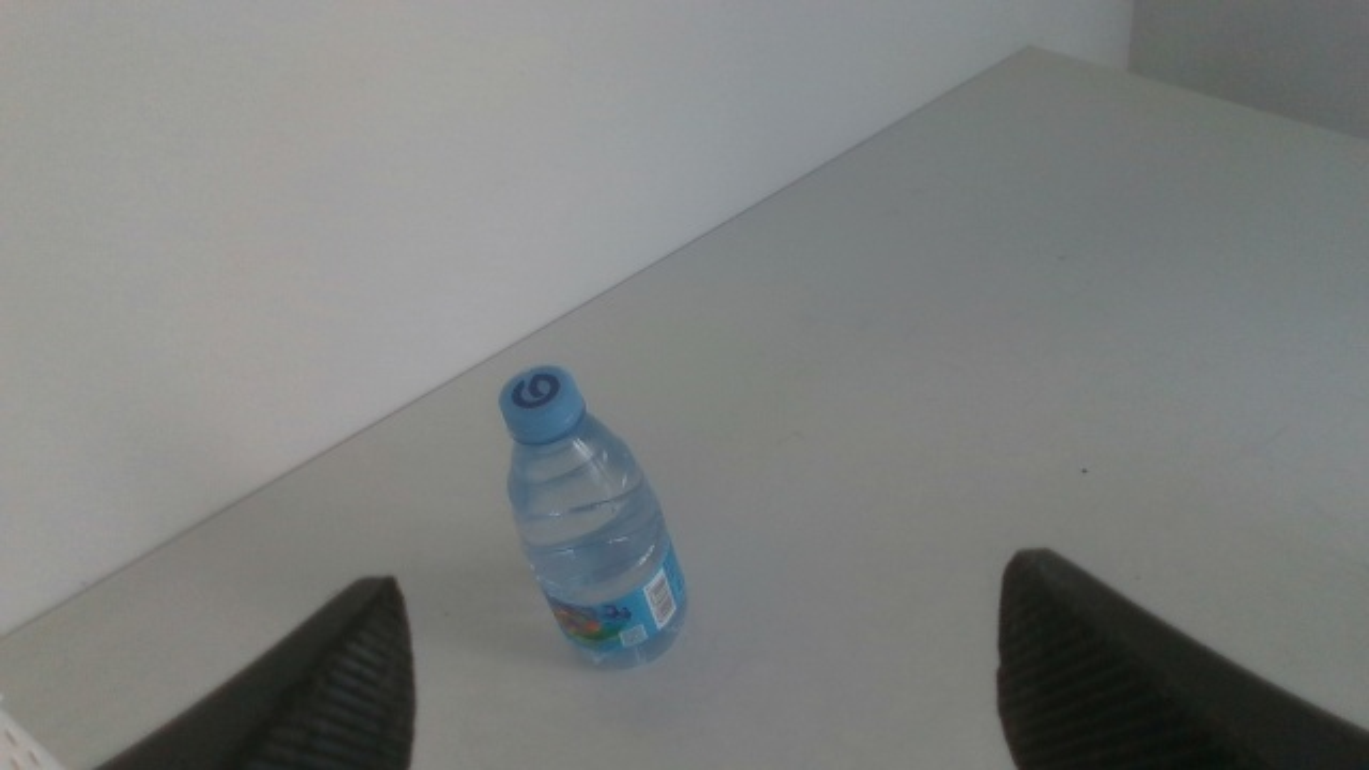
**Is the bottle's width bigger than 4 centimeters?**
Yes

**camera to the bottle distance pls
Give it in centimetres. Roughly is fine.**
42 centimeters

